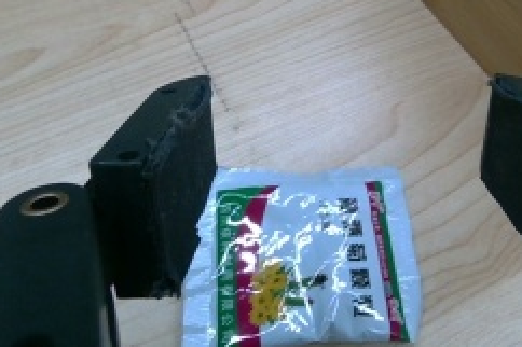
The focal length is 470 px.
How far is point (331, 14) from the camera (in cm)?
24.0
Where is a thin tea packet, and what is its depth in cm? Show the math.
Location: (305, 276)
Endpoints: (300, 175), (300, 343)
Apparent span = 343 − 175 = 168 px
Physical span ≈ 6.0 cm
Depth = focal length × physical span / apparent span = 470 × 6.0 / 168 = 16.8 cm
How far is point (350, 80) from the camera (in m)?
0.217
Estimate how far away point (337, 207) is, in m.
0.174
